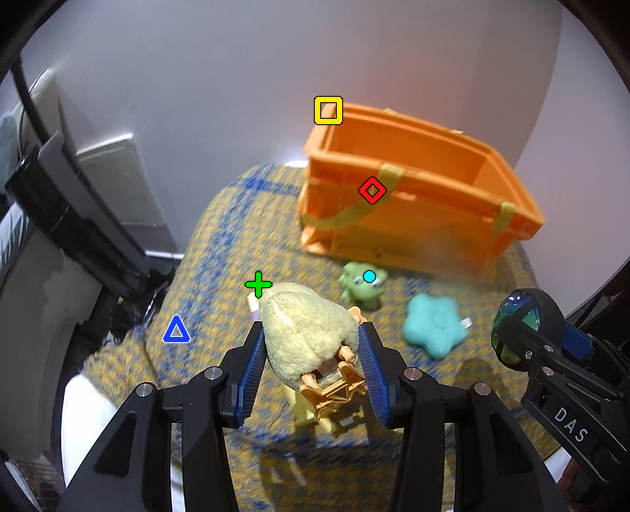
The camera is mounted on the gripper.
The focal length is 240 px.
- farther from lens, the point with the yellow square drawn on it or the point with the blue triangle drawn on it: the point with the yellow square drawn on it
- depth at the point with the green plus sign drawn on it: 27.1 cm
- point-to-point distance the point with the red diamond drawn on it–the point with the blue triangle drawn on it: 24.3 cm
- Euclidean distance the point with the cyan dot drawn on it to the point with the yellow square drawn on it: 23.6 cm
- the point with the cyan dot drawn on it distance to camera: 25.3 cm
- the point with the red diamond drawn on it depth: 22.0 cm
